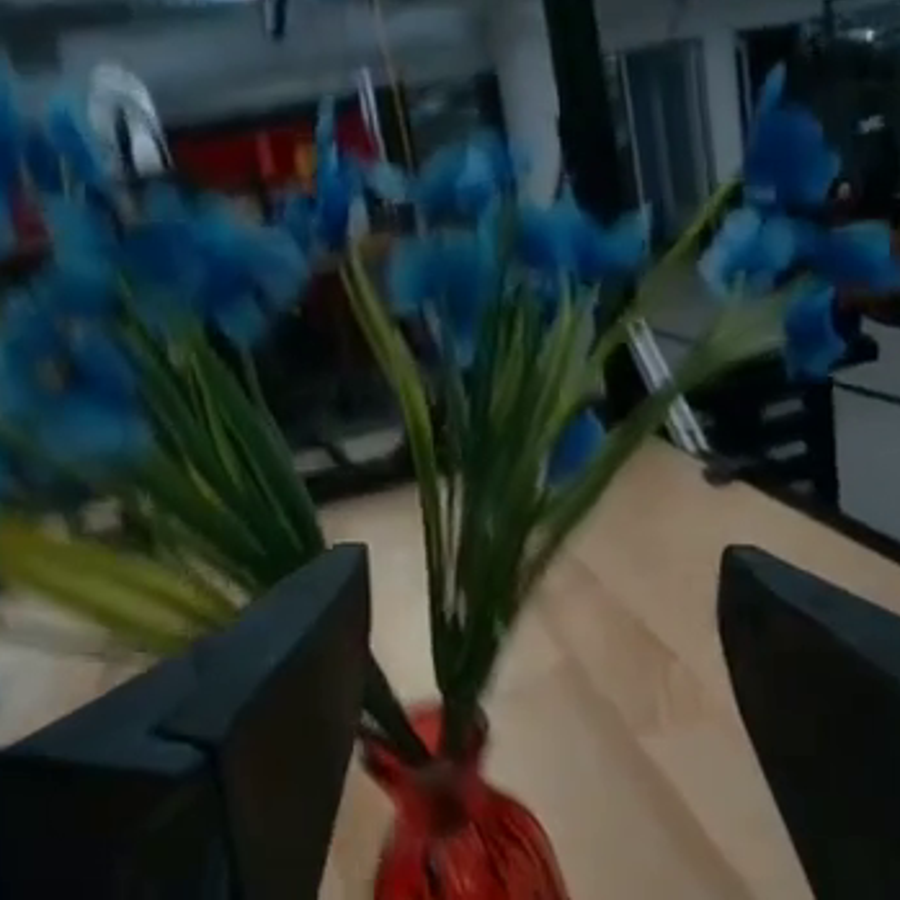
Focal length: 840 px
the red vase near (465, 836) left/right from fingers: left 15 millimeters
